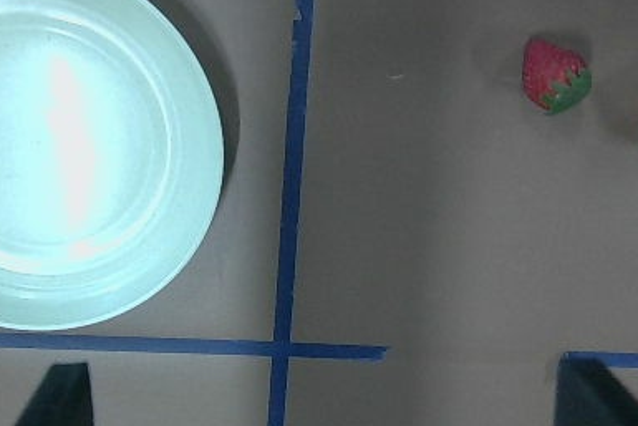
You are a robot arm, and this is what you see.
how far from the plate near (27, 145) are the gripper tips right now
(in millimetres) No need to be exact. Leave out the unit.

291

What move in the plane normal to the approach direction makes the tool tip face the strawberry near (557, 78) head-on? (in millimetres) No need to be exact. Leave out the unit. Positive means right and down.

[124, -47]

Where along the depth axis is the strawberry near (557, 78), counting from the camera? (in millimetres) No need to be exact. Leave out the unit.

375

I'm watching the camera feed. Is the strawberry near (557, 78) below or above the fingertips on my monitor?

above

